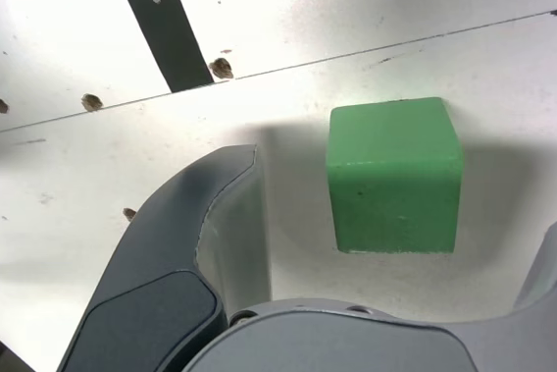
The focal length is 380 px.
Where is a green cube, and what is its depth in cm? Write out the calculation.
Pixel: (395, 177)
Edges: (327, 175), (462, 175)
Size in the image = 462 - 327 = 135 px
Physical size ≈ 3.7 cm
Distance from the camera = focal length · physical size / size in the image = 380 · 3.7 / 135 = 10.4 cm
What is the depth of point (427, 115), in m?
0.127
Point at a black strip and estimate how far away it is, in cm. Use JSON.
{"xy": [158, 17], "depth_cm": 14.1}
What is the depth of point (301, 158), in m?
0.166
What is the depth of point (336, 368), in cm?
5.3
